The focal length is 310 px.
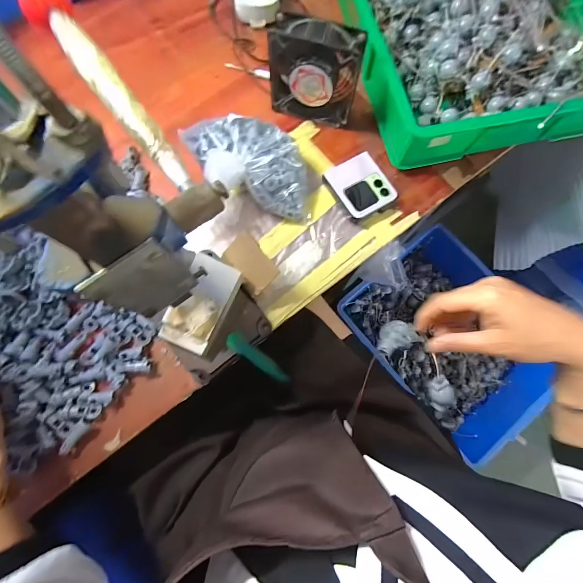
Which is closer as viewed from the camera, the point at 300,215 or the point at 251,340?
the point at 251,340

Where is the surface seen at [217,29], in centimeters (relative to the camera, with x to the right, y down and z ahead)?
(-13.3, -47.5, 56.6)

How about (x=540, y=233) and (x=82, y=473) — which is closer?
(x=82, y=473)

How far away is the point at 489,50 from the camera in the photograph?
0.454 meters

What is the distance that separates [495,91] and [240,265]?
1.524 ft

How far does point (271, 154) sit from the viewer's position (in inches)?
16.48

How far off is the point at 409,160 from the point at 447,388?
1.058ft

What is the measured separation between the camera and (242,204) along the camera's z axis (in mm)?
446

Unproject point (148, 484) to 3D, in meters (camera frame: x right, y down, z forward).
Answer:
(-0.193, 0.261, 0.412)

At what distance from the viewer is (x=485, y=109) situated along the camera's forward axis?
0.466 m

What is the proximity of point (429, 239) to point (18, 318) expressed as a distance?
39.00 inches

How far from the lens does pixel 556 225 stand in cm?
76.8

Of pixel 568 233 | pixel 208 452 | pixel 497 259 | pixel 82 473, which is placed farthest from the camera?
pixel 497 259

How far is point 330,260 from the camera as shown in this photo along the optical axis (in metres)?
0.431

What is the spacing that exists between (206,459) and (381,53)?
0.627m

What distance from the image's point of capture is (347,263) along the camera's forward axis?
0.431m

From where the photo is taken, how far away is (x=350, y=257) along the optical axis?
433mm

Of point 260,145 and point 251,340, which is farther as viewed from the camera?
point 260,145

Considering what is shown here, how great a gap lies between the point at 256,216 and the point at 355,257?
155 millimetres

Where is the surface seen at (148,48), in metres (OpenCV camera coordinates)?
(-0.245, -0.417, 0.539)

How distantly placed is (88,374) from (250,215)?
0.294 m

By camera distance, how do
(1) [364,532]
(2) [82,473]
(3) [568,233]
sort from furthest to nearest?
1. (3) [568,233]
2. (2) [82,473]
3. (1) [364,532]

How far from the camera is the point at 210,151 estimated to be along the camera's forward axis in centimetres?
42.0
